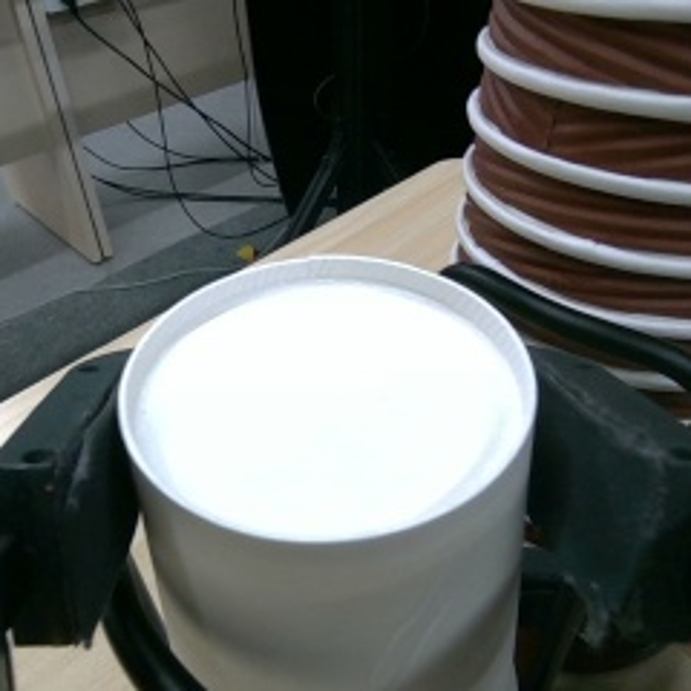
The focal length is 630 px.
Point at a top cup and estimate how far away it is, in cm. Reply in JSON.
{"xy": [329, 433], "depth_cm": 8.2}
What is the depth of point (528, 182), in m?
0.128
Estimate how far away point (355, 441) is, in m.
0.081
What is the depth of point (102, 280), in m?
1.595
